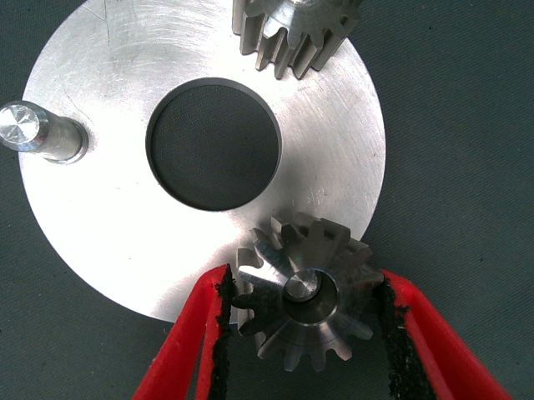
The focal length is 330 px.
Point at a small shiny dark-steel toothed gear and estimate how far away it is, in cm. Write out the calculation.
Pixel: (306, 281)
Edge pixels: (289, 370), (320, 220)
Size in pixels = sqrt((320 - 289)^2 + (370 - 220)^2) = 153 px
Real size: about 4.2 cm
Depth = focal length * real size / size in pixels = 330 * 4.2 / 153 = 9.1 cm
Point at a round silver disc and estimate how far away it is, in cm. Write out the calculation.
Pixel: (138, 245)
Edge pixels: (20, 160), (384, 160)
Size in pixels = 384 - 20 = 364 px
Real size: about 13.4 cm
Depth = focal length * real size / size in pixels = 330 * 13.4 / 364 = 12.1 cm
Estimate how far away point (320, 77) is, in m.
0.126
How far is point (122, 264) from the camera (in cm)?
11.6
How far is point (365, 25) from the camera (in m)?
0.136
